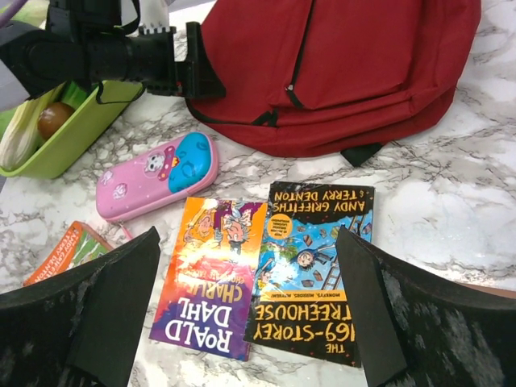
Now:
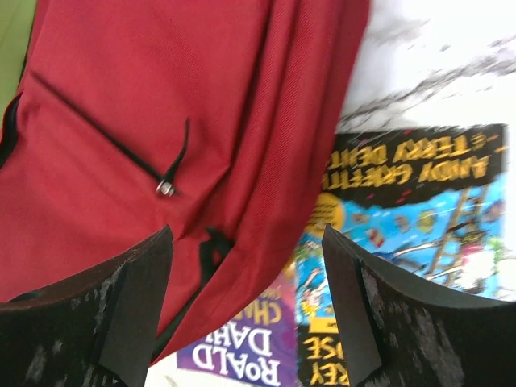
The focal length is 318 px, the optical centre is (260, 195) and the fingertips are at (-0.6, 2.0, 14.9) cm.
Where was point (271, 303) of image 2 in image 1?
[236, 286]
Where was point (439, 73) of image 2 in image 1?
[348, 165]
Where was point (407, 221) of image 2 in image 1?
[325, 231]
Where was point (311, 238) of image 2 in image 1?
[272, 239]
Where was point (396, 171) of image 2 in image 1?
[322, 205]
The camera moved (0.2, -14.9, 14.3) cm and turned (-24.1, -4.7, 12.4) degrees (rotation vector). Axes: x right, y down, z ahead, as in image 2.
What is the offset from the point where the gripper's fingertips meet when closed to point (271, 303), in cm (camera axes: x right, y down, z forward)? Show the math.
In image 1: (236, 286)
Lens distortion: small
With the camera's turn undone = (236, 286) rotated by (24.1, 4.7, -12.4) degrees = (268, 151)
Parallax in y = 151 - 303 = -152 px
Pixels from centre = 151 - 195 = -44 px
Depth = (focal length × move down - pixels from centre × move ahead) / parallax = (318 × (-14.9) - (-44) × 14.3) / (-152) = (-4738.2 - (-629.2)) / (-152) = -4109 / (-152) = 27.0 cm
Right of the camera = (x - centre x) × depth / focal length = (271 - 260) × 27.0 / 318 = 0.9 cm
Down from the camera = (y - centre y) × depth / focal length = (303 - 195) × 27.0 / 318 = 9.2 cm
Offset = (right, down, depth) - fingertips = (0.9, 9.2, 27.0) - (-0.6, 2.0, 14.9) = (1.5, 7.2, 12.1) cm
Is that point where the fingertips would close? no
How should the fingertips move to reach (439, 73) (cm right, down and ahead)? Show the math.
In image 1: (348, 165)
Lens distortion: small
With the camera's turn undone = (348, 165) rotated by (24.1, 4.7, -12.4) degrees = (367, -14)
Parallax in y = -14 - 73 = -87 px
Pixels from centre = -14 - 195 = -209 px
Depth = (focal length × move down - pixels from centre × move ahead) / parallax = (318 × (-14.9) - (-209) × 14.3) / (-87) = (-4738.2 - (-2988.7)) / (-87) = -1749.5 / (-87) = 20.1 cm
Right of the camera ≈ 11.5 cm
Down from the camera ≈ -7.8 cm
Offset = (right, down, depth) - fingertips = (11.5, -7.8, 20.1) - (-0.6, 2.0, 14.9) = (12.1, -9.8, 5.2) cm
Is that point where the fingertips would close? no
